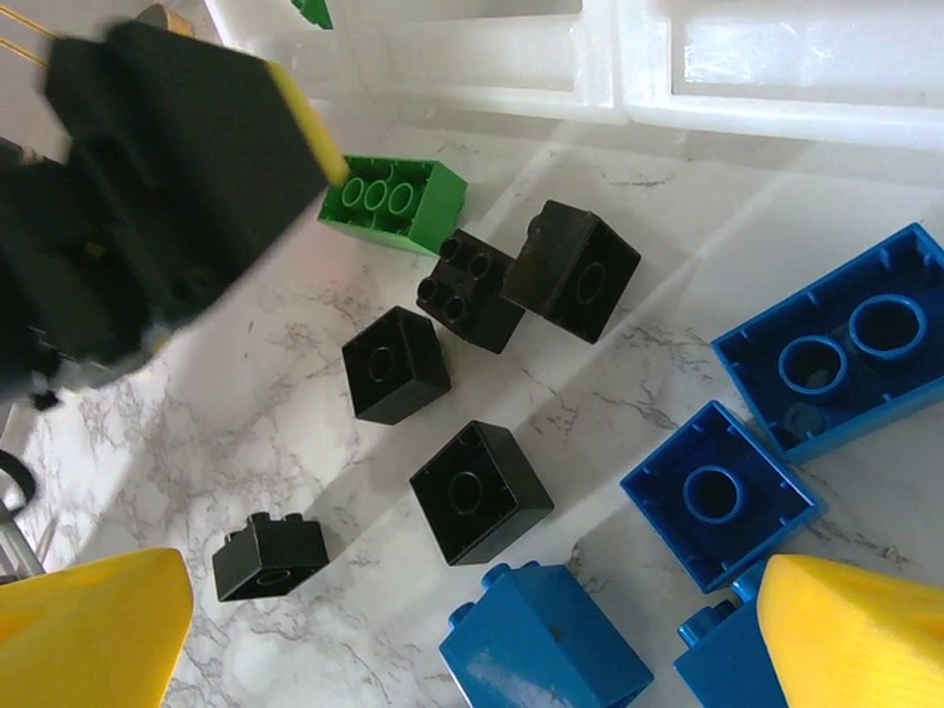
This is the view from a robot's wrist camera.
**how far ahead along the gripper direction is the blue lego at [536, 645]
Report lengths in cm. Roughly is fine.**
3 cm.

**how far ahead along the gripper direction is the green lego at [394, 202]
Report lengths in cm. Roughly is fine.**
16 cm.

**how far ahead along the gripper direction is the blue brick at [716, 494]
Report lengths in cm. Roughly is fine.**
4 cm.

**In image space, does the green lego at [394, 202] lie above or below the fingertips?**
Above.

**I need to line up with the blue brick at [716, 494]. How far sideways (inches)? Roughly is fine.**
2 in to the right.

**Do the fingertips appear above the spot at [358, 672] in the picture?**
Yep.

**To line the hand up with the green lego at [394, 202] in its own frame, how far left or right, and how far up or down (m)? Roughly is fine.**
0.03 m to the left, then 0.03 m up.

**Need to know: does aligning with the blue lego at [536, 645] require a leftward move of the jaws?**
Nope.

